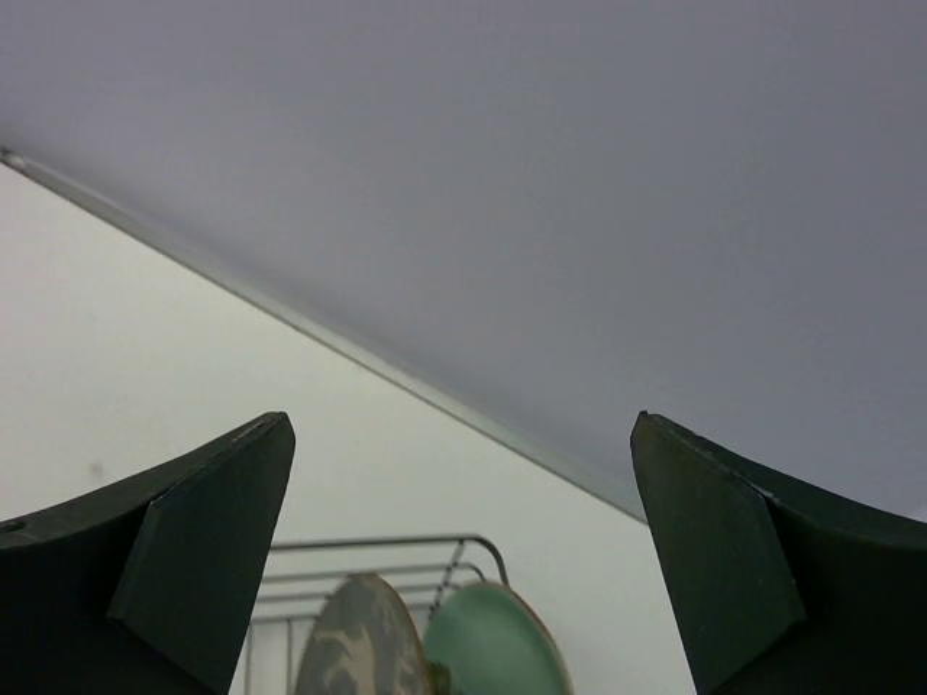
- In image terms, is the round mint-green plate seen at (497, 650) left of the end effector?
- No.
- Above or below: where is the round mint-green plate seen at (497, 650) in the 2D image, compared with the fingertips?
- Below.
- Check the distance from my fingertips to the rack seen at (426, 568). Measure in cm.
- 43.1 cm.
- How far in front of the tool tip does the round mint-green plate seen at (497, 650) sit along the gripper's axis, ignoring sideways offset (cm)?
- 1.2 cm.
